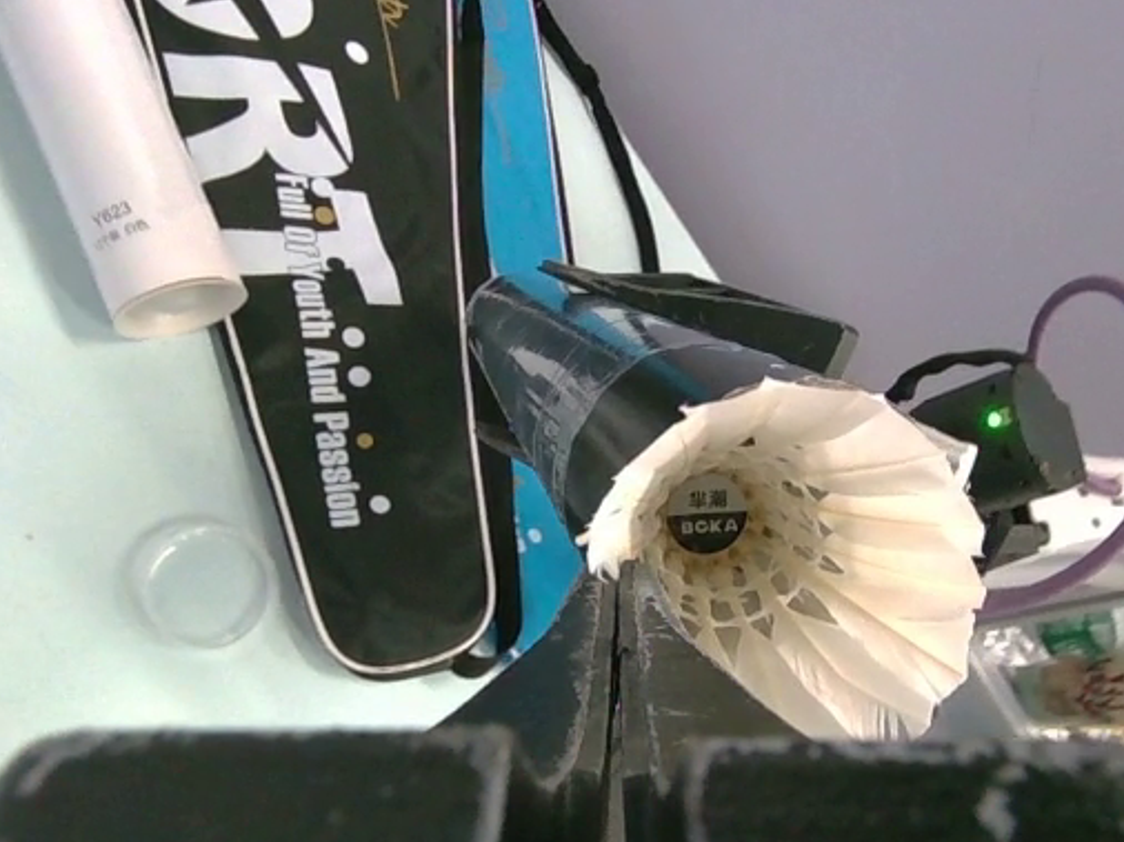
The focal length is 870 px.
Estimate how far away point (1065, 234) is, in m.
0.705
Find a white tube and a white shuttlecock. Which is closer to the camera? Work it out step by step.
White tube: at (165, 272), depth ~ 41.9 cm
White shuttlecock: at (807, 527), depth ~ 18.2 cm
Depths: 18.2 < 41.9
Closer: white shuttlecock
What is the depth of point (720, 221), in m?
0.856
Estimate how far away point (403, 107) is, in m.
0.596
